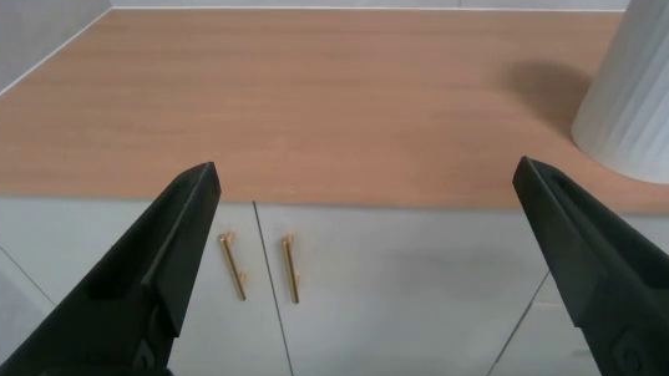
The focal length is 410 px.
Depth of the point at (665, 179) from the viewer? (Unit: centimeters) Return JSON.
=> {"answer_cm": 45.8}
Does the point at (231, 305) fall at a range of less than 90 centimetres from the camera? Return JSON.
=> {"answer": true}
Range to the point at (313, 361)? (Unit: centimeters) Return JSON.
=> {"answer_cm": 84.6}
Is the point at (653, 98) set back farther from the camera than the point at (151, 10)? Return JSON.
=> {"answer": false}
